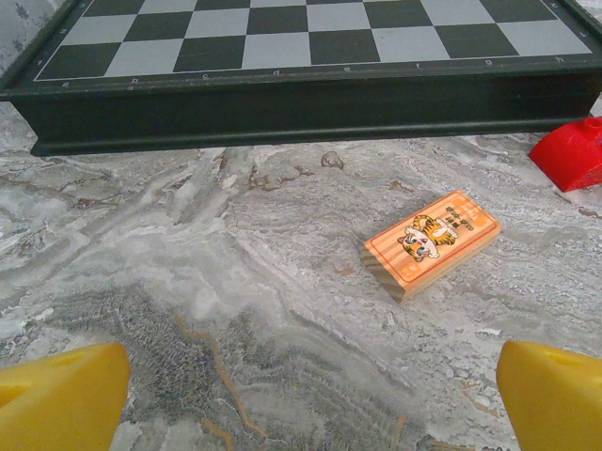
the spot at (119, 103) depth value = 20.9 cm
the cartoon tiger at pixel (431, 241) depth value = 16.6 cm
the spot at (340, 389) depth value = 14.4 cm
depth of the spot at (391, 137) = 23.0 cm
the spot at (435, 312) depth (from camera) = 16.1 cm
